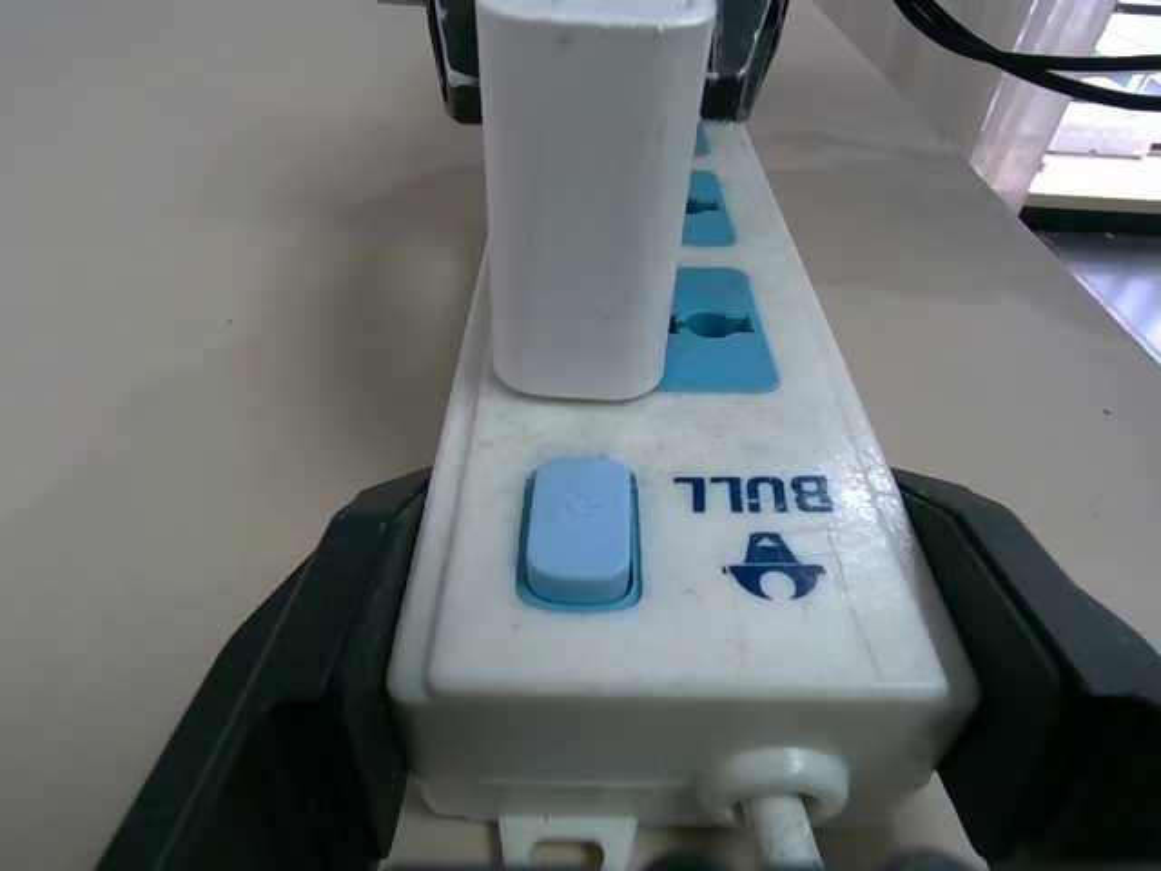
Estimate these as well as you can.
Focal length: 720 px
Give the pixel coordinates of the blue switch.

(583, 534)

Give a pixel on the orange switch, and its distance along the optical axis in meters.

Orange switch not found.

